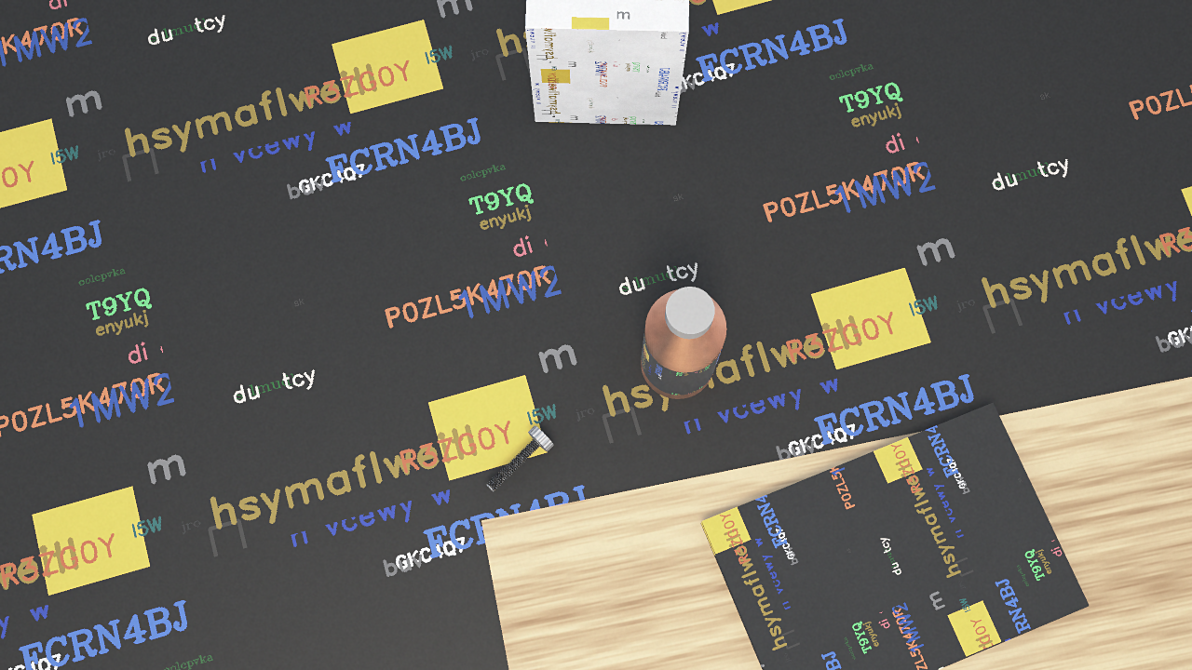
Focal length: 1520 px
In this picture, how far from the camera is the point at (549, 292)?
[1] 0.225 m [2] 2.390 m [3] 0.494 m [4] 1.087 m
[4]
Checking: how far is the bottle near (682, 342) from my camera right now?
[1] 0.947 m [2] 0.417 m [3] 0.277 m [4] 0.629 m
[1]
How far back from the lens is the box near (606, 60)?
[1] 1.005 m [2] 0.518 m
[1]
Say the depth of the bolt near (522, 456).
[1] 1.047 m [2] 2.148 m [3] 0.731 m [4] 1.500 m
[1]
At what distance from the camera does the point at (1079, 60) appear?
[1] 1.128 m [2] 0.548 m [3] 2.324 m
[1]
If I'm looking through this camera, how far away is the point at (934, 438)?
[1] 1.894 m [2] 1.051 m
[2]
